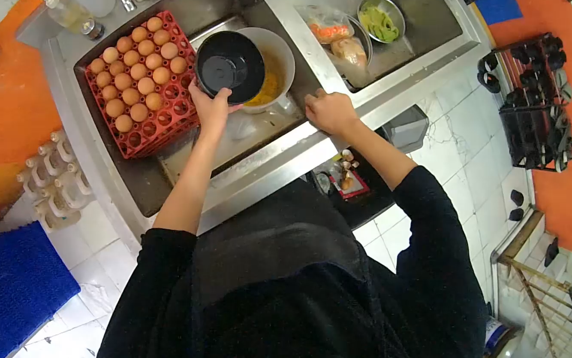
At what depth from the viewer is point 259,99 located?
0.80 meters

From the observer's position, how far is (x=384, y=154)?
17.31 inches

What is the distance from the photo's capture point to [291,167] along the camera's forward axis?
549mm

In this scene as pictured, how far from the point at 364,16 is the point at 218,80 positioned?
65.7 cm

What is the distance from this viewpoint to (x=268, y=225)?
17.99 inches

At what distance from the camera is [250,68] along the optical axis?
0.51m

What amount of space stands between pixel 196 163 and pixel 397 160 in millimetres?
343

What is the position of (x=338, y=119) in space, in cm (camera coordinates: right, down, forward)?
(10.1, -11.2, 49.0)

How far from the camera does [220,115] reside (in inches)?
17.30

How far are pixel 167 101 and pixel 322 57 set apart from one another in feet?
1.22

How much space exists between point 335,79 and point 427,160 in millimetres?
1277

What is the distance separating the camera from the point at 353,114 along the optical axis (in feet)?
1.64

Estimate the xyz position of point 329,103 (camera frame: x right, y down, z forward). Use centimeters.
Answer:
(8.5, -14.6, 49.4)

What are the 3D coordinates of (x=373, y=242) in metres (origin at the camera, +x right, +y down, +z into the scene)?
(0.532, 0.382, 1.502)

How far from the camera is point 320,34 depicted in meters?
0.68

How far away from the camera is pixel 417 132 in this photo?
1.35m
